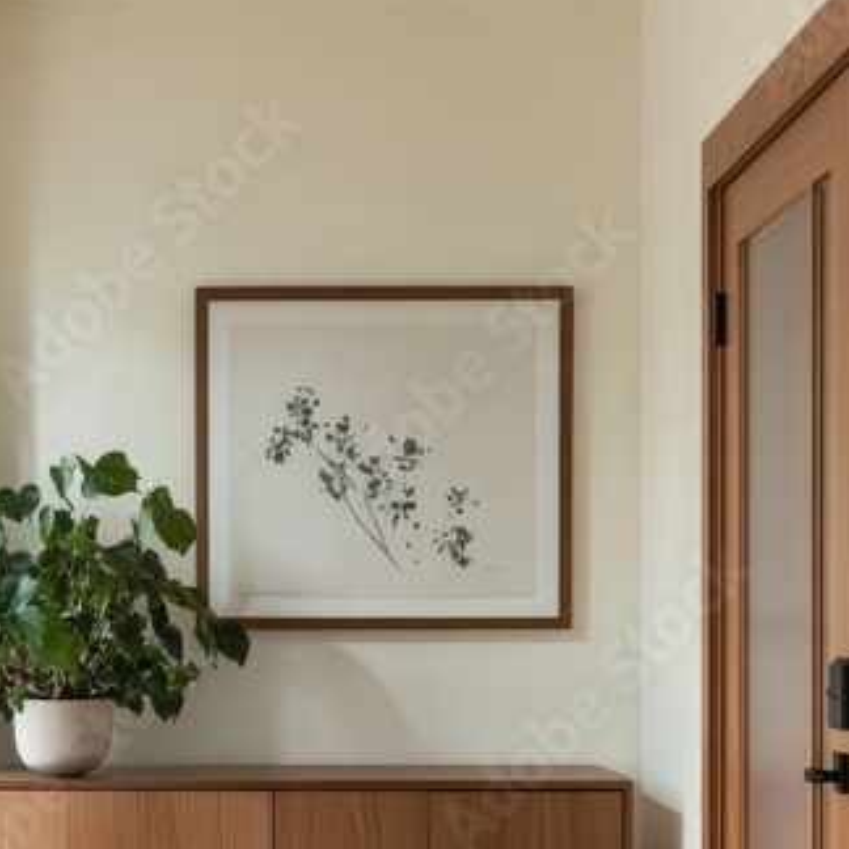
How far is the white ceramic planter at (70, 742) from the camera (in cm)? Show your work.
Opposite edges: (13, 734), (112, 734)
Real size ≈ 22.0 cm
Size in the image = 112 − 13 = 99 px
Focal length ≈ 1580 px
Depth = focal length × real size ÷ size in the image = 1580 × 22.0 ÷ 99 = 351.1 cm
